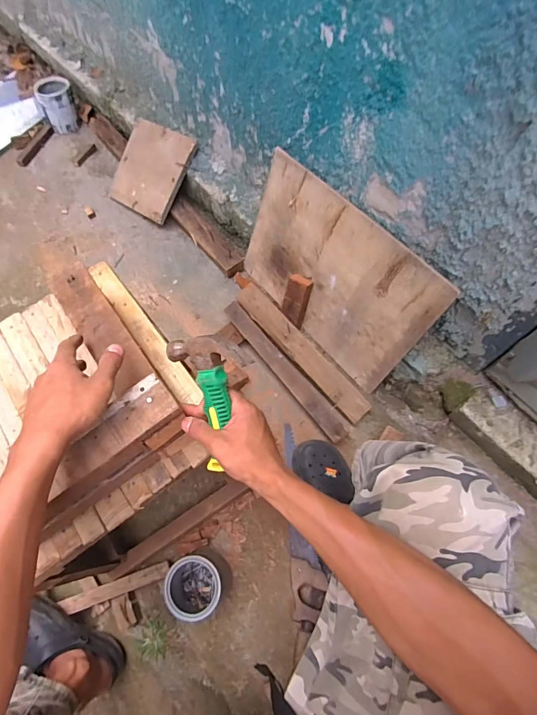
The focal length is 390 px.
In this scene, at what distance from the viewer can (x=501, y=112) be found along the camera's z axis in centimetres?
50.9

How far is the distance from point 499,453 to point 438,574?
0.65 metres

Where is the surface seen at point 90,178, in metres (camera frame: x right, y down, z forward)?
(-0.601, -0.596, 1.317)

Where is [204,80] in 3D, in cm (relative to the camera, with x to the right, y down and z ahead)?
(-15.5, -65.4, 96.1)

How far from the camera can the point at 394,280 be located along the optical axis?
0.81 meters

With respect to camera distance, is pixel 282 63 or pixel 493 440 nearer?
pixel 282 63

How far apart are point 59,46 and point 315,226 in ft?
4.20

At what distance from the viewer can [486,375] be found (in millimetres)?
851

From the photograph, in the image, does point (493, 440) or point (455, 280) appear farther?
point (493, 440)

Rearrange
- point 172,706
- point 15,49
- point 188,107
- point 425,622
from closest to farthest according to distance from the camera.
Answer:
point 425,622 < point 172,706 < point 188,107 < point 15,49

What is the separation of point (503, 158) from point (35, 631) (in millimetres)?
1071

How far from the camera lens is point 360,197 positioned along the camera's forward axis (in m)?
0.80

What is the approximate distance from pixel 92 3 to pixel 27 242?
69.7 centimetres

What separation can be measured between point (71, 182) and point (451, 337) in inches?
50.28

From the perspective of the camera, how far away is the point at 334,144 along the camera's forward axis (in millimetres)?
770

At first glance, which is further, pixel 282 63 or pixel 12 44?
pixel 12 44

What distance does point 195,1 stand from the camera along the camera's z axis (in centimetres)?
81.5

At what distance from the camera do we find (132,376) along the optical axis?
453 mm

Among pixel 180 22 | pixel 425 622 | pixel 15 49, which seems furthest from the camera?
pixel 15 49

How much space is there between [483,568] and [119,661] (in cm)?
74.5

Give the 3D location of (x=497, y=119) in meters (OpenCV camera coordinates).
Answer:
(0.283, -0.294, 0.519)

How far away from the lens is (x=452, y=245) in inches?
27.00

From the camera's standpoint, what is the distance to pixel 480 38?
0.48 m
